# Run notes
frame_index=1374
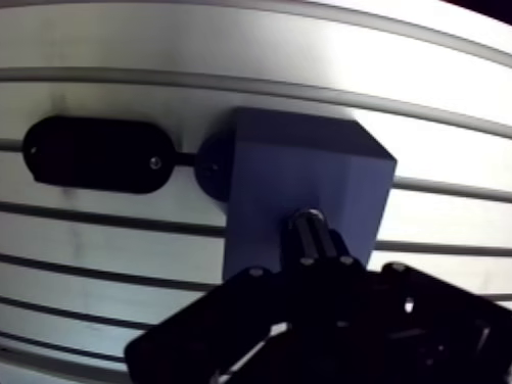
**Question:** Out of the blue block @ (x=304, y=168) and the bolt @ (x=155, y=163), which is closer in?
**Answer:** blue block

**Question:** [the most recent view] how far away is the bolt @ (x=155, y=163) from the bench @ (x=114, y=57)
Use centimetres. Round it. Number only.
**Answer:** 7

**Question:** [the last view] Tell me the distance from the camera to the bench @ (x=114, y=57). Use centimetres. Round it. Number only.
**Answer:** 21

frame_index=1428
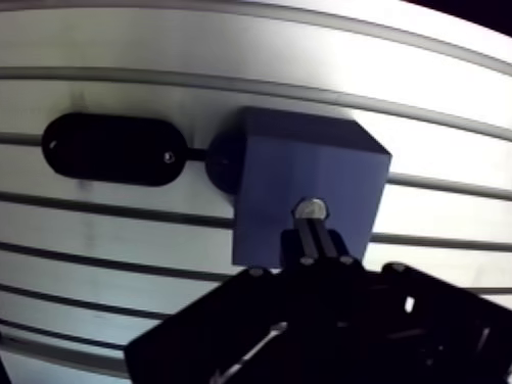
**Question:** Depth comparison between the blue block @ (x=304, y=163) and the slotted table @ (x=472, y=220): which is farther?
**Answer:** slotted table

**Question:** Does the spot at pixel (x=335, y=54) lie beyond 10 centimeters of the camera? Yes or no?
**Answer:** yes

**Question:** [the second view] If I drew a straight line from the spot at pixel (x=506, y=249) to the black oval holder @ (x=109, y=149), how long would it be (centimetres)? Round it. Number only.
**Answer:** 34

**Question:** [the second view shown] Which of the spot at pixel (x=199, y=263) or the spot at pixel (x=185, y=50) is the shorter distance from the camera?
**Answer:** spot at pixel (x=185, y=50)

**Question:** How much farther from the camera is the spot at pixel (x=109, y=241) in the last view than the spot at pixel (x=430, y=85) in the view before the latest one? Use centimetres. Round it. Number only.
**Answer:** 6

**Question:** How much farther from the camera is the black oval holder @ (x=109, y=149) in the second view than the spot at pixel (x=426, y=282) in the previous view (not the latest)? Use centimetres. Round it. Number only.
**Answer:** 12

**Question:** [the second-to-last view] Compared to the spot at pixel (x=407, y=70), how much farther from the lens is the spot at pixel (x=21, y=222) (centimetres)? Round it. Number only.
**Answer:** 4

